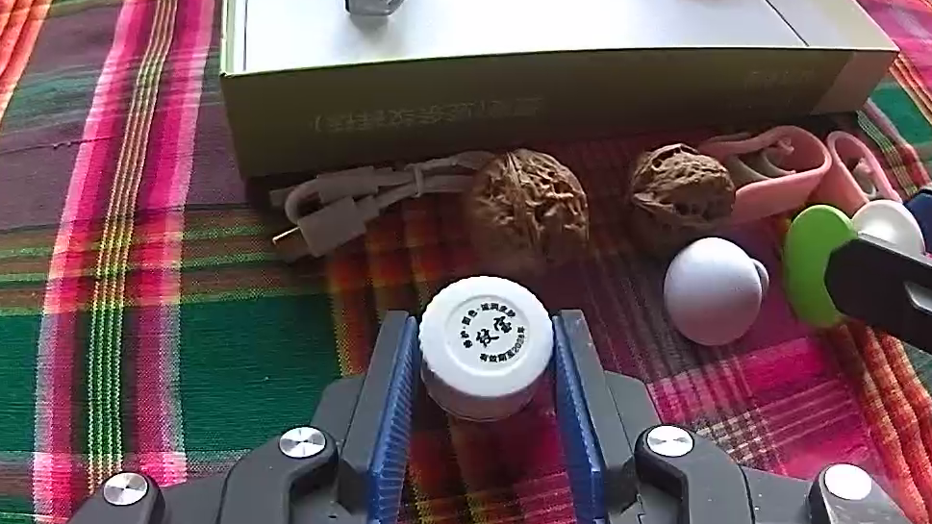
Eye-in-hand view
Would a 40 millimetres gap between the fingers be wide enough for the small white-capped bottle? yes
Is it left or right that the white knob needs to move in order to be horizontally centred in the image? left
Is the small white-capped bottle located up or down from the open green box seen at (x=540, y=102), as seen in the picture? down
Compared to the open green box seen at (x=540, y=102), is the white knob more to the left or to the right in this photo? right
